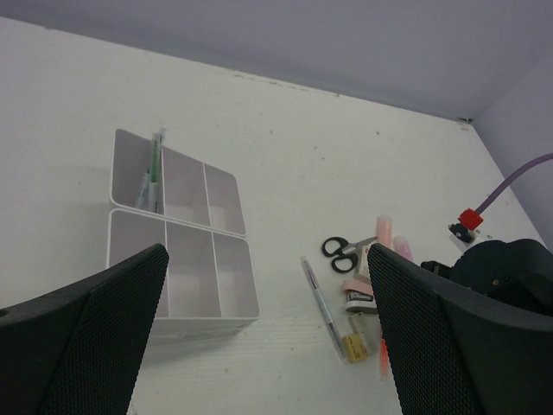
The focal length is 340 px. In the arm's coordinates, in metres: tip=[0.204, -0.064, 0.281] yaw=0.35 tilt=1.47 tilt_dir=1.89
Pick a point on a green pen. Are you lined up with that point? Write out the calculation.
Green pen: at (154, 169)
Going straight down, the gripper lands at: (182, 375)
Offset right in the picture ≈ -0.073 m
Offset up in the picture ≈ 0.178 m
Picture right, in the arm's axes = (cos(yaw), sin(yaw)) = (cos(0.35), sin(0.35)) = (0.939, 0.343)
Picture up, in the arm's axes = (-sin(yaw), cos(yaw)) = (-0.343, 0.939)
Move = offset right · picture right + offset up · picture up = -0.073 · (0.939, 0.343) + 0.178 · (-0.343, 0.939) = (-0.130, 0.142) m
New position = tip + move = (0.204, -0.064) + (-0.130, 0.142) = (0.074, 0.078) m
Distance to move = √((-0.130)² + 0.142²) = 0.193 m
Lined up (within 0.02 m)? 0.193 ≥ 0.02, so no
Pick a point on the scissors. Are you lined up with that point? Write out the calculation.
Scissors: at (341, 252)
Going straight down, the gripper lands at: (182, 375)
Offset right in the picture ≈ 0.210 m
Offset up in the picture ≈ 0.186 m
Picture right, in the arm's axes = (cos(yaw), sin(yaw)) = (cos(0.35), sin(0.35)) = (0.939, 0.343)
Picture up, in the arm's axes = (-sin(yaw), cos(yaw)) = (-0.343, 0.939)
Move = offset right · picture right + offset up · picture up = 0.210 · (0.939, 0.343) + 0.186 · (-0.343, 0.939) = (0.133, 0.247) m
New position = tip + move = (0.204, -0.064) + (0.133, 0.247) = (0.337, 0.183) m
Distance to move = √(0.133² + 0.247²) = 0.281 m
Lined up (within 0.02 m)? 0.281 ≥ 0.02, so no
